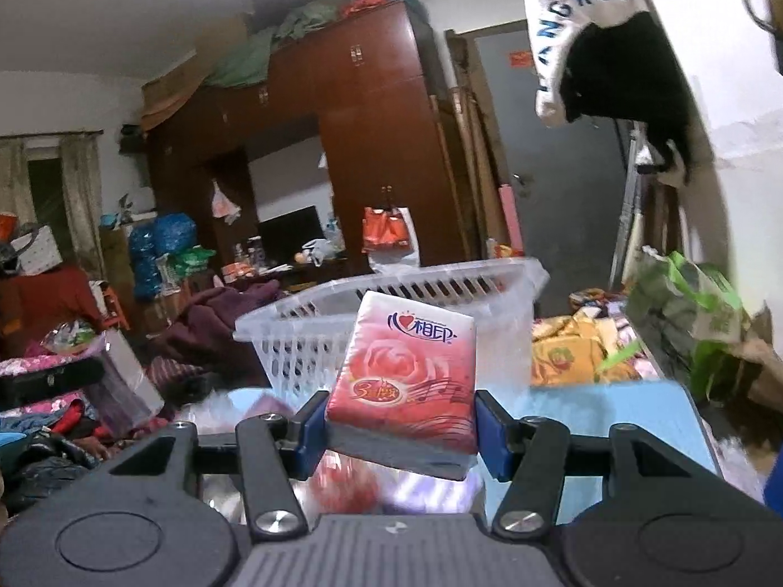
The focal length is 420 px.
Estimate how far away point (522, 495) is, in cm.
6.5
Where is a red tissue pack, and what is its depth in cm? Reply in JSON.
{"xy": [399, 407], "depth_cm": 12.4}
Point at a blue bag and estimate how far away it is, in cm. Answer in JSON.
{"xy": [173, 231], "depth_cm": 297.0}
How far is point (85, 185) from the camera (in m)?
2.980
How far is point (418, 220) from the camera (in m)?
2.537
